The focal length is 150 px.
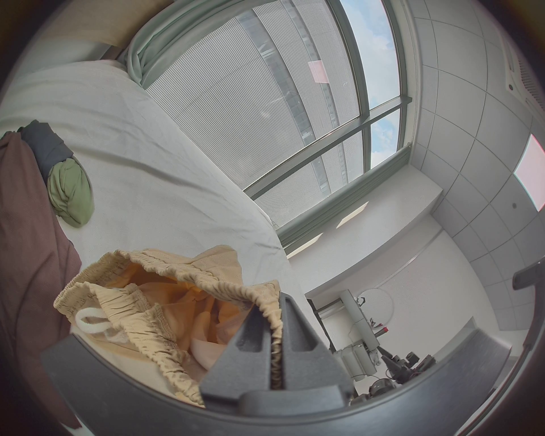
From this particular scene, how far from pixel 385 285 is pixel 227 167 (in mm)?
2915

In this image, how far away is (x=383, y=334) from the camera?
59.07 inches

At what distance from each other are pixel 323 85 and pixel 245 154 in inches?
38.83

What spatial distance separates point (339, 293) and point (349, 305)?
415 millimetres

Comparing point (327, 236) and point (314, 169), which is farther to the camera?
point (327, 236)

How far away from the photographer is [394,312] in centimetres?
169.6

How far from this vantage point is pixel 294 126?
1.257 meters

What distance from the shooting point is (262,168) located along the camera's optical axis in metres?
1.473

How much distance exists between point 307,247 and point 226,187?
1.622m

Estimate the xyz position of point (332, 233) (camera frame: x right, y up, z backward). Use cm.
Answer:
(91.3, -23.5, -212.3)

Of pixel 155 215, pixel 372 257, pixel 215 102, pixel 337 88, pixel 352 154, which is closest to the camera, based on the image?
pixel 155 215

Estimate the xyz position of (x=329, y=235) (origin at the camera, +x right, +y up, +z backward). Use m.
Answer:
(0.861, -0.269, -2.131)

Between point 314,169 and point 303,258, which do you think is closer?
point 314,169

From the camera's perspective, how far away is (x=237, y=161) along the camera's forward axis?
131.9cm

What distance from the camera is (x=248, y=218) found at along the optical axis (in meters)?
1.046

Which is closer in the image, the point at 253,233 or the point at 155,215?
the point at 155,215

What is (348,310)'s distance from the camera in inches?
72.21

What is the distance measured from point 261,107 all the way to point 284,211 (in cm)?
121.8

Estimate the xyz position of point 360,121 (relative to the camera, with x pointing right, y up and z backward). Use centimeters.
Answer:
(99.0, 107.8, -131.3)

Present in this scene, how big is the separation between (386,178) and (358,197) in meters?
0.639

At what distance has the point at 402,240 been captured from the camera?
6.935 feet

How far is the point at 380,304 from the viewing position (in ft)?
6.114

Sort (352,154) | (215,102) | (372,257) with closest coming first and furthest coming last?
(215,102) < (352,154) < (372,257)
